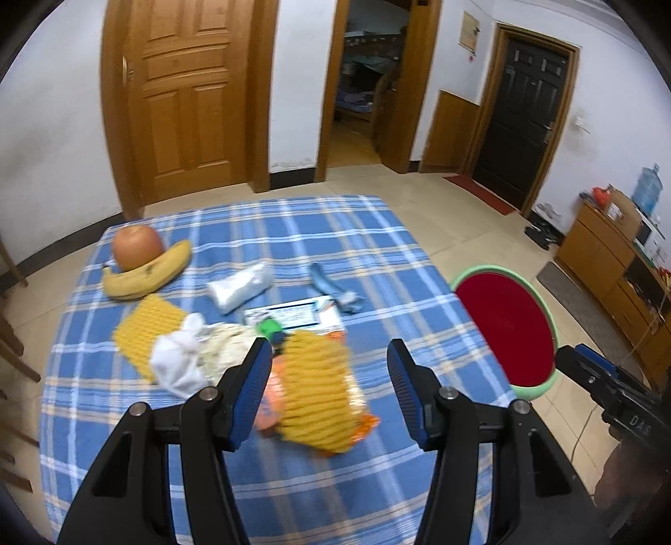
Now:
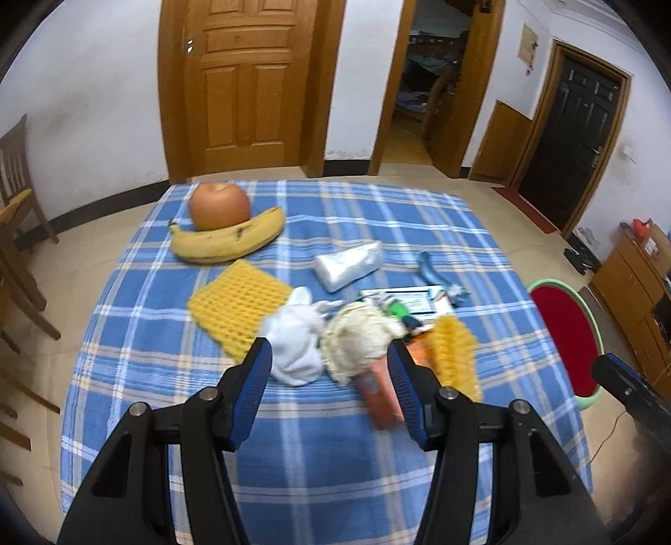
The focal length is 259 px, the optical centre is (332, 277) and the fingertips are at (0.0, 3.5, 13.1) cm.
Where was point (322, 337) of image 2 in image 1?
[201, 356]
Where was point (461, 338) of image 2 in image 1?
[313, 353]
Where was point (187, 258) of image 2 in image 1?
[115, 296]
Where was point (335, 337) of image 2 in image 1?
[210, 356]
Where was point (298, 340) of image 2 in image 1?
[172, 361]
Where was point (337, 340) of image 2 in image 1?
[212, 358]
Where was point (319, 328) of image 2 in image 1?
[197, 349]
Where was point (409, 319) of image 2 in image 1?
[278, 335]
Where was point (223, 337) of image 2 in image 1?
[138, 362]
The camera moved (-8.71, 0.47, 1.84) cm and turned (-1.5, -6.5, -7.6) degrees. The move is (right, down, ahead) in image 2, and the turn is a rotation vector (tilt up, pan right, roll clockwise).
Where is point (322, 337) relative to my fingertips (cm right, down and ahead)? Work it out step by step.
Match in image 1: (201, 356)
Lens distortion: too large to triangulate
Estimated depth: about 18.3 cm
Right of the camera = (x - centre x) * depth / focal length = (322 - 332) * 18.3 / 259 = -0.7 cm
Down from the camera = (y - centre y) * depth / focal length = (337 - 277) * 18.3 / 259 = 4.2 cm
Offset = (right, down, depth) - fingertips = (-0.7, 4.2, 18.3) - (0.0, 3.5, 13.1) = (-0.7, 0.7, 5.2) cm
Between the fingers? no
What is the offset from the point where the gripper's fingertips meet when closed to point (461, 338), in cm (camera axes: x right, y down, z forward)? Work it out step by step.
Match in image 1: (313, 353)
Lens distortion: too large to triangulate
Estimated depth: about 15.6 cm
Right of the camera: about 8.7 cm
Down from the camera: about 4.2 cm
Offset = (right, down, depth) - fingertips = (8.7, 4.2, 15.6) - (0.0, 3.5, 13.1) = (8.7, 0.7, 2.5) cm
Between the fingers? no
